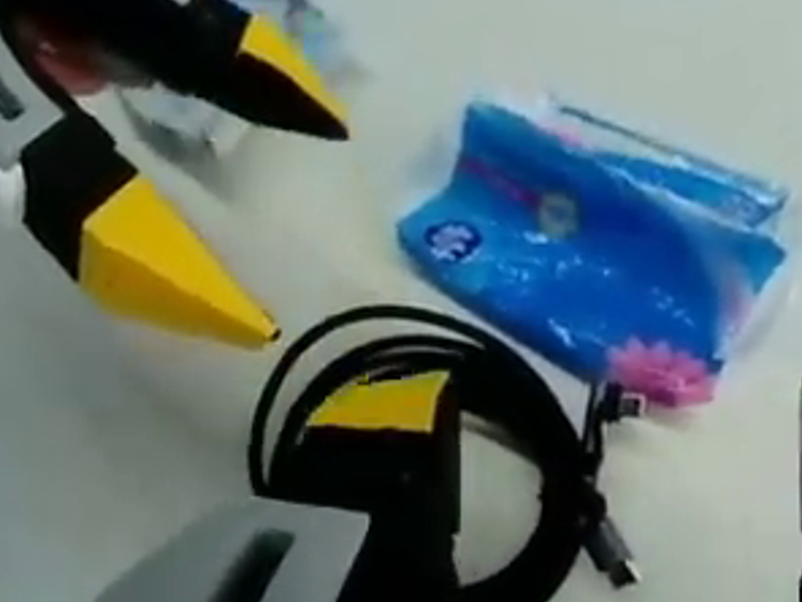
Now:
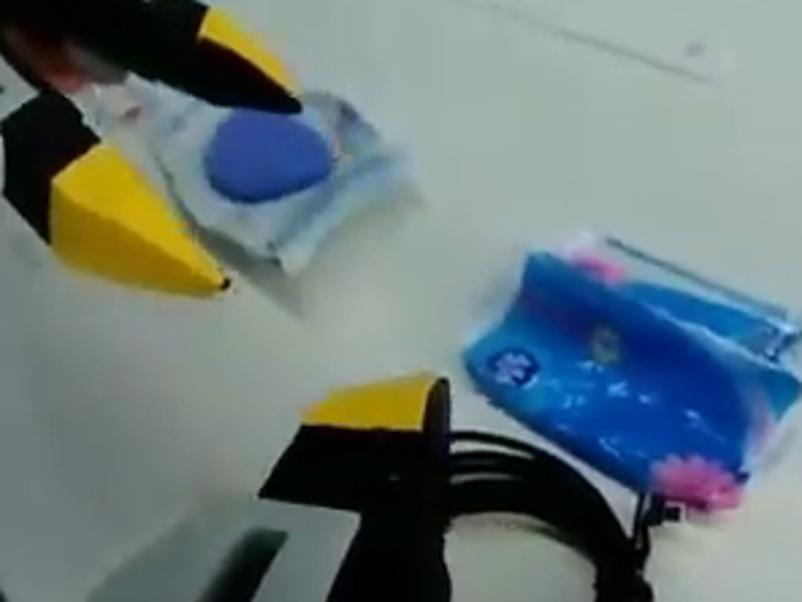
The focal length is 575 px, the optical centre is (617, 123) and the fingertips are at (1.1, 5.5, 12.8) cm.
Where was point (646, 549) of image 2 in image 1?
[598, 451]
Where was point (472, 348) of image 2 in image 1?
[407, 220]
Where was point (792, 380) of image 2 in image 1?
[772, 249]
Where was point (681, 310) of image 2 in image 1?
[644, 177]
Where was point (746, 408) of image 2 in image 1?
[720, 284]
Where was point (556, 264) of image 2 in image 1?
[502, 119]
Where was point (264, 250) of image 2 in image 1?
[197, 134]
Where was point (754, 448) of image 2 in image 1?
[730, 330]
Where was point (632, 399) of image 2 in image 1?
[588, 277]
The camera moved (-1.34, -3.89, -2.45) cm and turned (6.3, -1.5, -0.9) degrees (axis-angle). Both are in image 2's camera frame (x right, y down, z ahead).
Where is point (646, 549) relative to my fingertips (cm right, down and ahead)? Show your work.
Match in image 1: (598, 451)
Lens distortion: too large to triangulate
Depth ≈ 16.3 cm
Right of the camera ≈ 1.0 cm
Down from the camera ≈ 15.2 cm
Offset = (right, down, depth) - fingertips = (1.0, 15.2, 16.3) - (1.1, 5.5, 12.8) = (-0.1, 9.7, 3.5) cm
Between the fingers? no
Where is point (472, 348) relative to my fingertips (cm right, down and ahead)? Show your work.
Match in image 1: (407, 220)
Lens distortion: too large to triangulate
Depth ≈ 23.1 cm
Right of the camera ≈ -6.3 cm
Down from the camera ≈ 9.8 cm
Offset = (right, down, depth) - fingertips = (-6.3, 9.8, 23.1) - (1.1, 5.5, 12.8) = (-7.4, 4.3, 10.3) cm
Between the fingers? no
